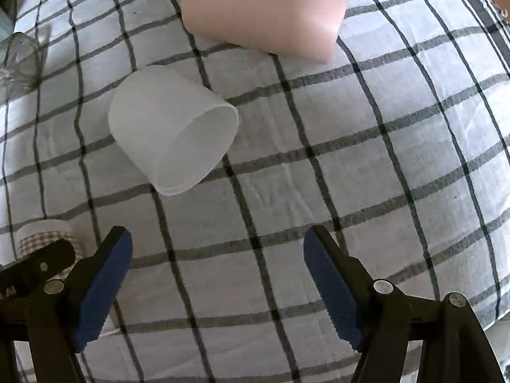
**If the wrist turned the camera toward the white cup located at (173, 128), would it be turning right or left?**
left

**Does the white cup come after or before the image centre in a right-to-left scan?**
after

